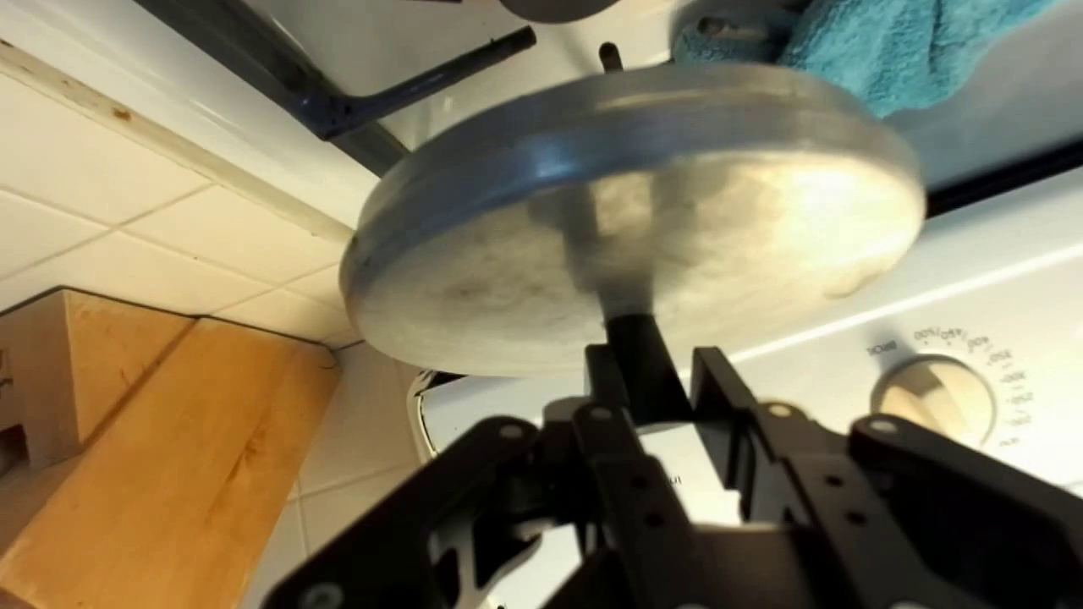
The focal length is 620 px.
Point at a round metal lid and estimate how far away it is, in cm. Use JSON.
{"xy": [697, 195], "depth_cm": 11.9}
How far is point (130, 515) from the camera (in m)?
0.30
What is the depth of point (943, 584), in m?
0.07
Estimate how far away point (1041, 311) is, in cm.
29.2
